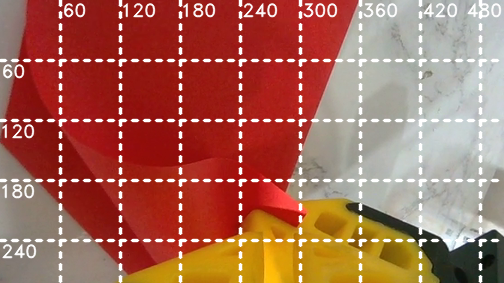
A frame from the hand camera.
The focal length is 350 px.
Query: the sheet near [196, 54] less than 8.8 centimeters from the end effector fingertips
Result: yes
